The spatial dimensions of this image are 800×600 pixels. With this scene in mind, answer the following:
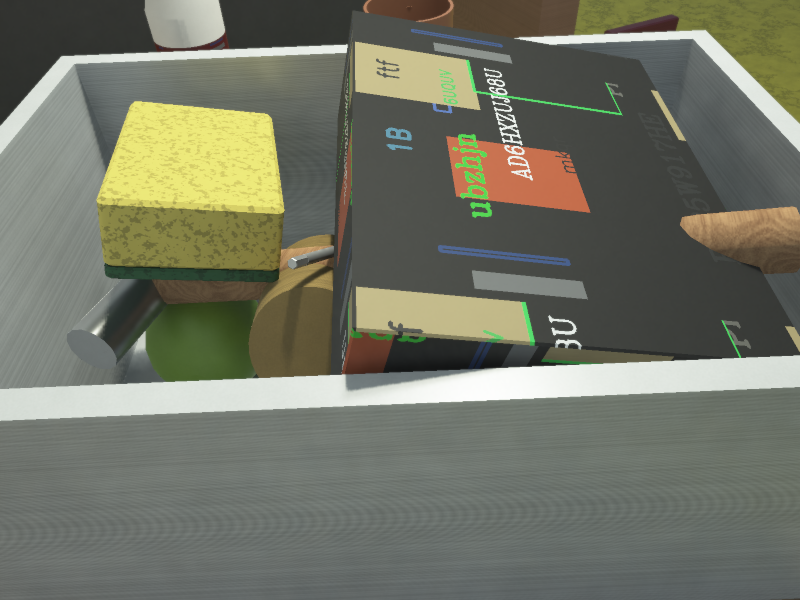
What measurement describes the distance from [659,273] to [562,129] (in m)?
0.08

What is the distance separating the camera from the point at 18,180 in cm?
29.7

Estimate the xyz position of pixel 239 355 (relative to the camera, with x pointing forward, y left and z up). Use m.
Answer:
(0.352, 0.092, -0.032)

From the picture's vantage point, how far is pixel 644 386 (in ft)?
0.59

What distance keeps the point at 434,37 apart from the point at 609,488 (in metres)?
0.22

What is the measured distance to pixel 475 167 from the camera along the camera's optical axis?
23.6cm

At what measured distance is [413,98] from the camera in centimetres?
25.9

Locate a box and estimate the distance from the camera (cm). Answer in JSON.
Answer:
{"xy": [523, 213], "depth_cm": 22.3}

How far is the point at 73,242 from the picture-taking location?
0.34 m

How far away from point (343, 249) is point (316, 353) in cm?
6.0

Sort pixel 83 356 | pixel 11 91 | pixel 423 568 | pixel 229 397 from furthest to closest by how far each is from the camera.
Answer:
pixel 11 91 > pixel 83 356 > pixel 423 568 > pixel 229 397

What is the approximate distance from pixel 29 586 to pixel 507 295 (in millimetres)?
234

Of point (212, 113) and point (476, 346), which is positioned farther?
point (212, 113)

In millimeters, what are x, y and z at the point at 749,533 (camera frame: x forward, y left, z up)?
(244, -139, -93)

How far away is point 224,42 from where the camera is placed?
52.7cm

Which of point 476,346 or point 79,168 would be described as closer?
point 476,346

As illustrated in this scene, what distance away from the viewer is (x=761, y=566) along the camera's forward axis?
0.878 feet

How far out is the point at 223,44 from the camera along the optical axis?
526 millimetres
